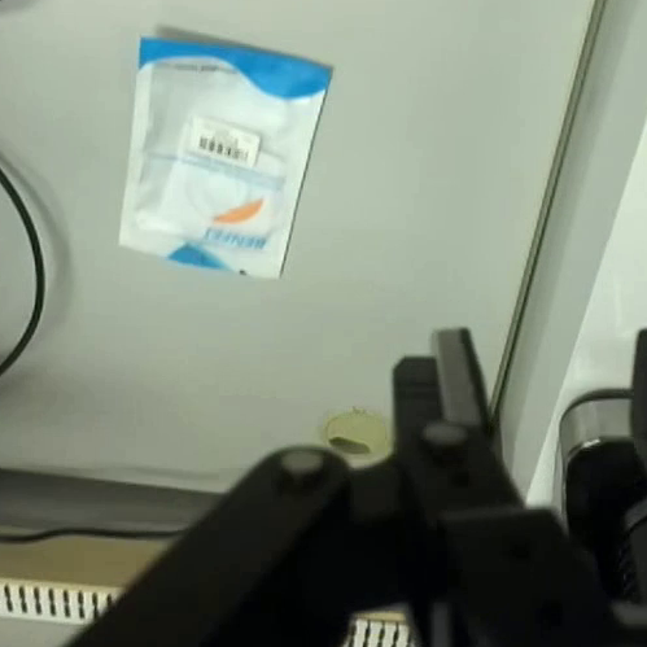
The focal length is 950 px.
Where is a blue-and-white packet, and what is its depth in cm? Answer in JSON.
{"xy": [223, 167], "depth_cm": 75.8}
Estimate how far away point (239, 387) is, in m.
0.89
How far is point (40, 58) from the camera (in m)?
0.72
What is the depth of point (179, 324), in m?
0.85
